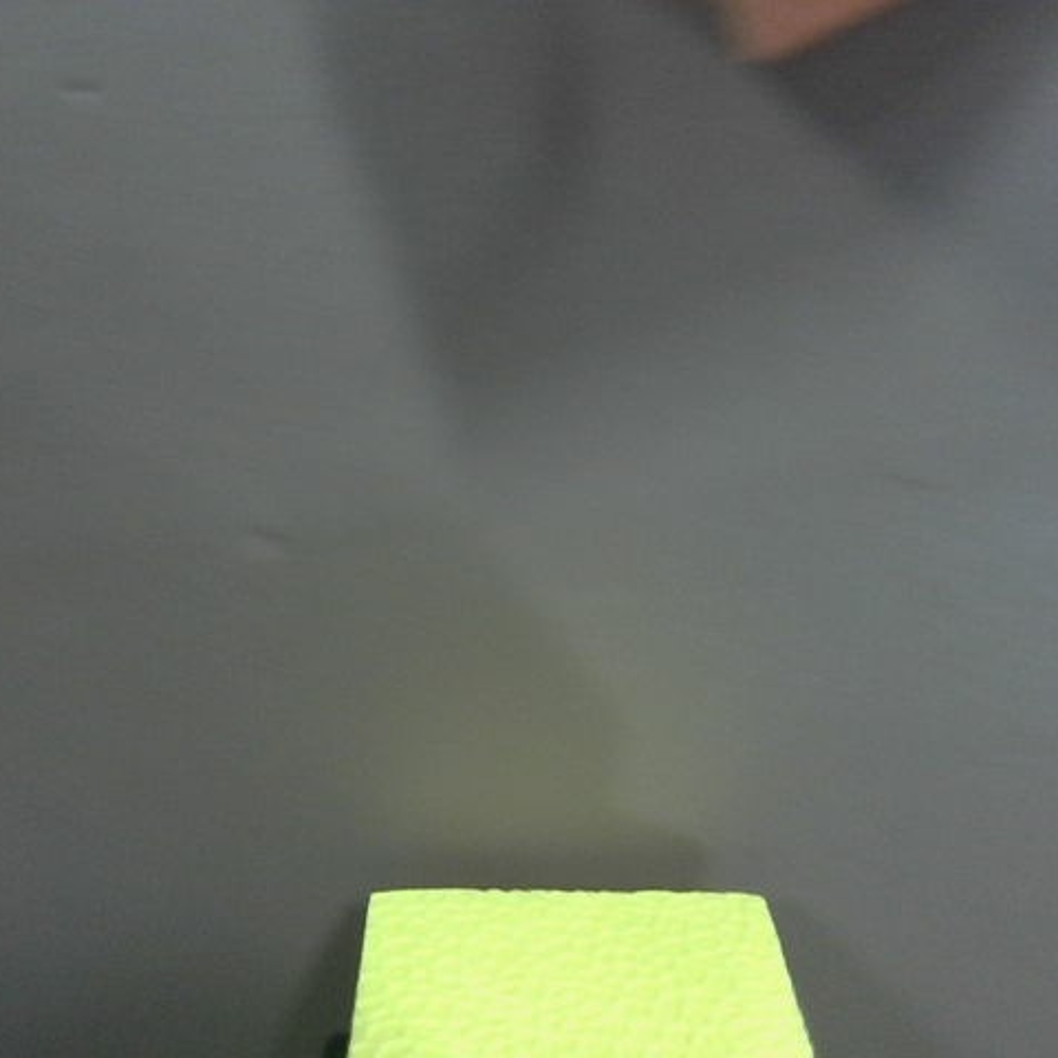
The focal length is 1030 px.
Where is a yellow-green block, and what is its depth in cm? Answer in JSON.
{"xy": [474, 970], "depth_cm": 14.1}
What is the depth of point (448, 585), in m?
0.169
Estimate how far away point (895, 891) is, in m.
0.190
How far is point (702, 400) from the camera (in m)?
0.163
